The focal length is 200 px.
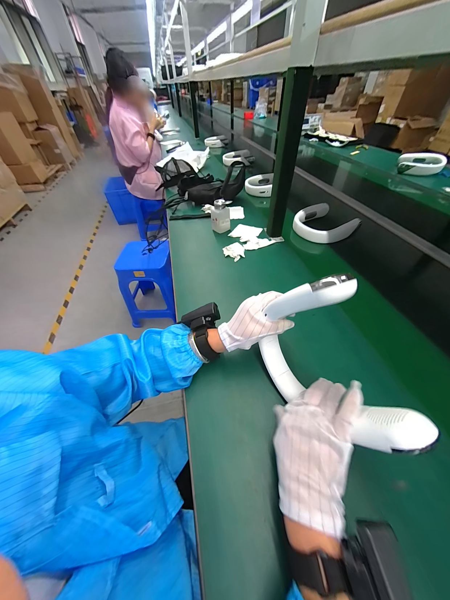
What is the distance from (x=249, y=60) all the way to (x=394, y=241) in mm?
1104

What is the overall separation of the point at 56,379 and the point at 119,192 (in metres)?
2.49

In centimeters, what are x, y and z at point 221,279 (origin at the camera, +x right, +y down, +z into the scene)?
(-0.9, -6.1, 61.0)

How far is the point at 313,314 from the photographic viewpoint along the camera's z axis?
1.557 ft

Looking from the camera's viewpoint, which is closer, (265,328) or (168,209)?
(265,328)

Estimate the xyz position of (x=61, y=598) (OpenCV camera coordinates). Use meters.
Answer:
(-0.117, 0.214, 0.145)

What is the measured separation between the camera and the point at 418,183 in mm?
1131

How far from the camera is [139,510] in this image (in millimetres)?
223

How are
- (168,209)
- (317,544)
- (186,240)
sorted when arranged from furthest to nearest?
(168,209), (186,240), (317,544)

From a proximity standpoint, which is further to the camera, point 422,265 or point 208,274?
point 422,265

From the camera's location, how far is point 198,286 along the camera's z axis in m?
0.60

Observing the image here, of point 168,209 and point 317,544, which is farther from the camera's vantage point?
point 168,209

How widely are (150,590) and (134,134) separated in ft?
6.77

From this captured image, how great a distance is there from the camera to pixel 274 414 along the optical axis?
0.33 m

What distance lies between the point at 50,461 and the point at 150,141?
6.752 ft

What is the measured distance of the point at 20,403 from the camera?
0.18 metres

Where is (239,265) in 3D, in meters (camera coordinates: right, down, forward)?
(0.046, -0.107, 0.628)

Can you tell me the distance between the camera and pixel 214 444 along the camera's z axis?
32.7 centimetres

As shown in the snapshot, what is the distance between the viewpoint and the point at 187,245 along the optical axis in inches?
26.53

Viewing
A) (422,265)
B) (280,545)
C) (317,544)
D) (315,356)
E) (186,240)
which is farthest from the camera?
(422,265)

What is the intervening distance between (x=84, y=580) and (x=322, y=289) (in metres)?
0.32

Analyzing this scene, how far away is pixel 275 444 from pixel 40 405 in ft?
0.90

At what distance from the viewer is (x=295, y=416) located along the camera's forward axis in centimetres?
26.6
